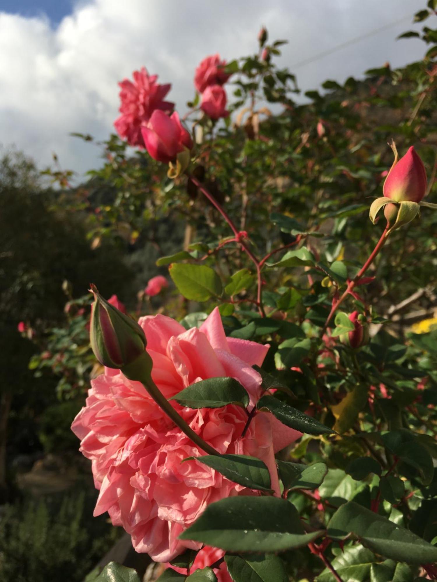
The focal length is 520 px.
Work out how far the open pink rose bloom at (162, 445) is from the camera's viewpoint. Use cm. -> 22
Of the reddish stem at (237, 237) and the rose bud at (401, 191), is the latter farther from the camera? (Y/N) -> N
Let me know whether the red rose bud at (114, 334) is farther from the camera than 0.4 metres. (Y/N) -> N
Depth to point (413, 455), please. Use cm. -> 24
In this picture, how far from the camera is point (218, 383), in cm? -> 20
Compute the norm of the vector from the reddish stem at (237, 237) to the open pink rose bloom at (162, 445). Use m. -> 0.14
